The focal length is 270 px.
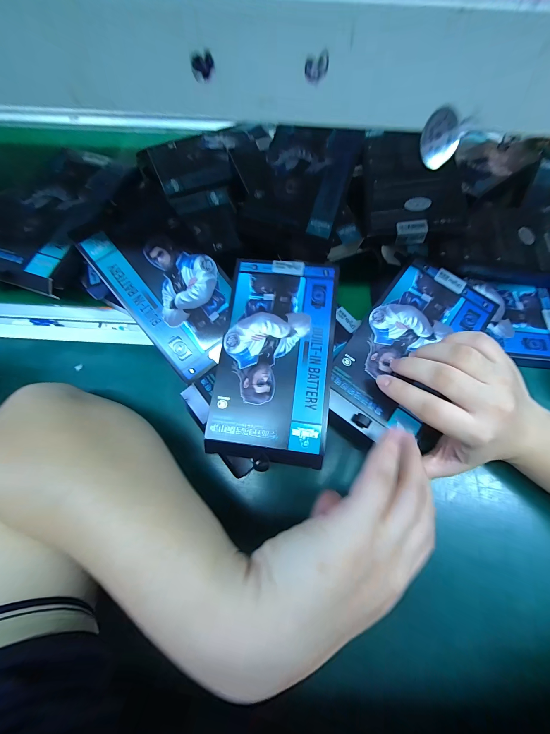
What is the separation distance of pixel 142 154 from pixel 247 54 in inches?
12.21

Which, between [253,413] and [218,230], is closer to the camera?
[253,413]

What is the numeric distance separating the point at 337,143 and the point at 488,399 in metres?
0.291

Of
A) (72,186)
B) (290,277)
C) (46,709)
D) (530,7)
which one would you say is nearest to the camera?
(530,7)

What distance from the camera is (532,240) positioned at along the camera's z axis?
0.942ft

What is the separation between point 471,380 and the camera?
186 mm

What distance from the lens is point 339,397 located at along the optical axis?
0.233m

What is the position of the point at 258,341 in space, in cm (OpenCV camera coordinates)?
(-1.4, -2.2, 23.0)

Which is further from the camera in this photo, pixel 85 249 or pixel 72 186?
pixel 72 186

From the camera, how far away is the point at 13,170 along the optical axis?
46.6 centimetres

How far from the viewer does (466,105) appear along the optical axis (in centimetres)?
11.9

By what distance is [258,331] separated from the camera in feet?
0.763

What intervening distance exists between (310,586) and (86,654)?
13.9cm

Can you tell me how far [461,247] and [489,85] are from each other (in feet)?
0.653

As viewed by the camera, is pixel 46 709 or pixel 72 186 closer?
pixel 46 709

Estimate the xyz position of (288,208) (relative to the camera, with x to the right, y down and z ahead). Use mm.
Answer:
(13, -158, 271)

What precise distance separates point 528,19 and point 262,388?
0.694 ft

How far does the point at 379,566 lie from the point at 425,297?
0.224 meters

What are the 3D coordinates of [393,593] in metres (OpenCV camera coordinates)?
(0.057, 0.109, 0.131)

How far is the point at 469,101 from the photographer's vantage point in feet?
0.386

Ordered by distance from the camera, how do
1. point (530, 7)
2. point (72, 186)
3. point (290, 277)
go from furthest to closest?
point (72, 186), point (290, 277), point (530, 7)

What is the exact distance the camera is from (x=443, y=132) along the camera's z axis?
0.128 metres

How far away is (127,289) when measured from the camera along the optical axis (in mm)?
249
